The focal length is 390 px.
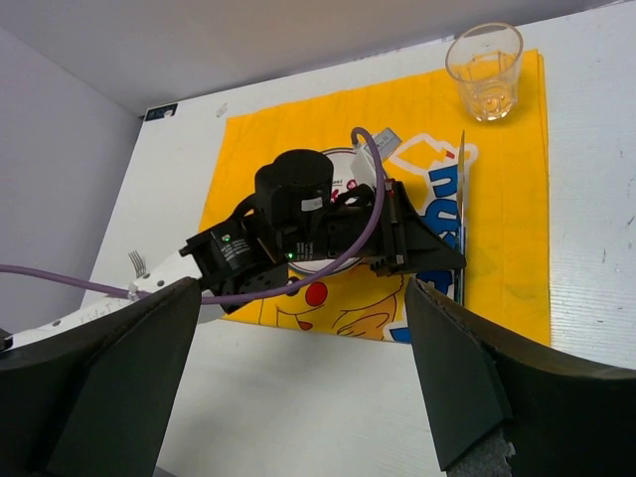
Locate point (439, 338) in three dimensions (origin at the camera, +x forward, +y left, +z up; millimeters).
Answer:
(112, -35, -27)

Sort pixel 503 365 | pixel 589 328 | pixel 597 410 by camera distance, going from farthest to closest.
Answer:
pixel 589 328 → pixel 503 365 → pixel 597 410

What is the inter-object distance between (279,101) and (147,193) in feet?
1.157

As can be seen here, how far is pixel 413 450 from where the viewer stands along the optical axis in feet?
1.402

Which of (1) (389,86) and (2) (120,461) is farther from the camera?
(1) (389,86)

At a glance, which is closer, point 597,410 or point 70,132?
point 597,410

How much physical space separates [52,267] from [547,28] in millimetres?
986

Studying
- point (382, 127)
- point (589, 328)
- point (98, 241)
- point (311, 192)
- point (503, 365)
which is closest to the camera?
point (503, 365)

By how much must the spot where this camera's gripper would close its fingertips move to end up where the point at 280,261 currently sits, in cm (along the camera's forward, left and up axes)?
(23.7, 3.1, -0.1)

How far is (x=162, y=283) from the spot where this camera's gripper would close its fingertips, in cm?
25.4

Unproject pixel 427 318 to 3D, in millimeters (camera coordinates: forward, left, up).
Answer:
(123, -35, -23)

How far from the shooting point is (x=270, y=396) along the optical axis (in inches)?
21.06

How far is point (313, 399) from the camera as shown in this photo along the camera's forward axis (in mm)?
503

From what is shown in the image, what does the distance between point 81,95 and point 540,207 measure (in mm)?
947

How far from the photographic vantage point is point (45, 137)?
0.810 m

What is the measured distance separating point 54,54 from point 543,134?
928 mm

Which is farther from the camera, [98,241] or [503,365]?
[98,241]

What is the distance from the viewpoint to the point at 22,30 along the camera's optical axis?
0.753 meters

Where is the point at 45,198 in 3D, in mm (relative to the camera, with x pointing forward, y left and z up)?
(811, 575, 97)

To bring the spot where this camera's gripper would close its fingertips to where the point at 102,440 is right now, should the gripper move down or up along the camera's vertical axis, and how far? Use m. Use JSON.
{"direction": "down", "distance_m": 0.026}

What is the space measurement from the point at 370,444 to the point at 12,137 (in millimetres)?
858

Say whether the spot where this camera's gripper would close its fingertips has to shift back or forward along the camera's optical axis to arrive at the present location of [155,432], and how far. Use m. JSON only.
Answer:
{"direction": "back", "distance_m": 0.039}

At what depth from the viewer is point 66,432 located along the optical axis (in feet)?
0.234

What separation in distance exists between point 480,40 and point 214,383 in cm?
59.2

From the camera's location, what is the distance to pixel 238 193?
0.691 meters

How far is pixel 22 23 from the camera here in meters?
0.735

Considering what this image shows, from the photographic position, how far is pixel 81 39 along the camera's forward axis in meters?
0.748
